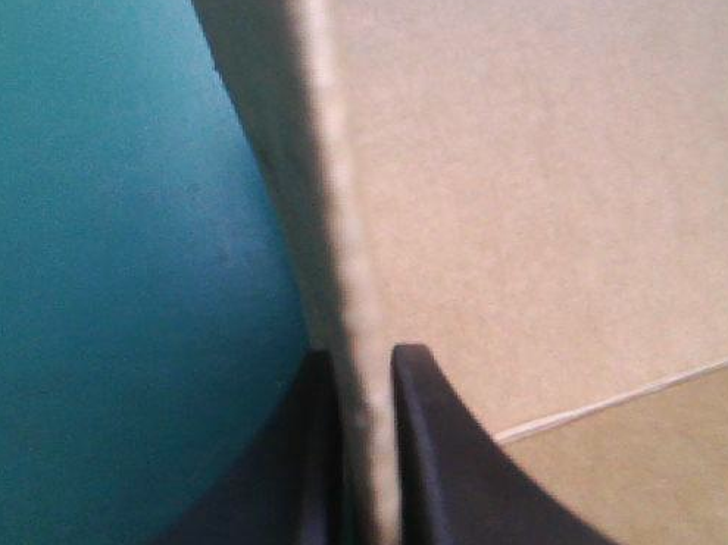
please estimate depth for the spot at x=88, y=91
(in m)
0.240

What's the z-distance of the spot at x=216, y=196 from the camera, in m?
0.244

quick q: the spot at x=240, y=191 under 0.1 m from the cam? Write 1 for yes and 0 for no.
0

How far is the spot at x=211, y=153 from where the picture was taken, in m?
0.244

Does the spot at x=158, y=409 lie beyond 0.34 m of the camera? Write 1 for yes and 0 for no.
0

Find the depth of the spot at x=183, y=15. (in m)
0.242

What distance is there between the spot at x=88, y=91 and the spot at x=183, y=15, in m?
0.041

